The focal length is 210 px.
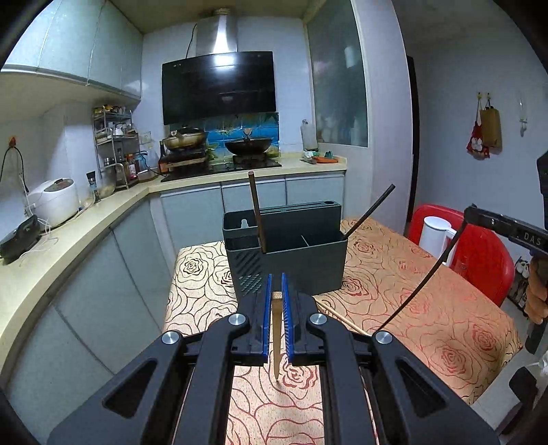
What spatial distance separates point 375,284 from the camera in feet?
1.302

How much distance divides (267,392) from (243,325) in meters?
0.236

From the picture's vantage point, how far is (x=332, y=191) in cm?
126.5

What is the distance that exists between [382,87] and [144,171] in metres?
1.519

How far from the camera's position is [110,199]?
0.885 m

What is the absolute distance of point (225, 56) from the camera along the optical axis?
1141mm

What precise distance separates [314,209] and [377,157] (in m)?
0.798

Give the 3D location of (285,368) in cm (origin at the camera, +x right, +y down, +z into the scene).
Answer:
(1.8, 20.1, 25.2)

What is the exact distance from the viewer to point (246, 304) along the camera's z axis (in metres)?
0.087

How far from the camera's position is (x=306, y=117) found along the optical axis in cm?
156.4

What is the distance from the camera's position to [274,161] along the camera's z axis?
1382 mm

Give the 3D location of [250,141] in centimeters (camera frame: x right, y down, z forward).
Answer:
(-13.5, -51.2, 119.0)

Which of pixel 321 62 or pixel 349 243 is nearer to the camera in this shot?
pixel 349 243

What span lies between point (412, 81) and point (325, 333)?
2621 mm

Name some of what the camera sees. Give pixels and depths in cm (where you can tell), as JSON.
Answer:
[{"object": "kitchen counter", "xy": [69, 246]}, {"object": "table", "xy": [411, 308], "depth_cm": 31.8}, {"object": "light wooden chopstick", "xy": [275, 338]}, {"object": "rice cooker", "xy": [55, 200]}, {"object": "dark utensil holder", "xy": [291, 253], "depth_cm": 34.0}]

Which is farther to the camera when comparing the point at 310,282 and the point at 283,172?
the point at 283,172

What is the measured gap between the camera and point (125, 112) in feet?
3.645

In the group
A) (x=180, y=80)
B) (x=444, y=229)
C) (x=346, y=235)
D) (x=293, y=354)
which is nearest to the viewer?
(x=293, y=354)
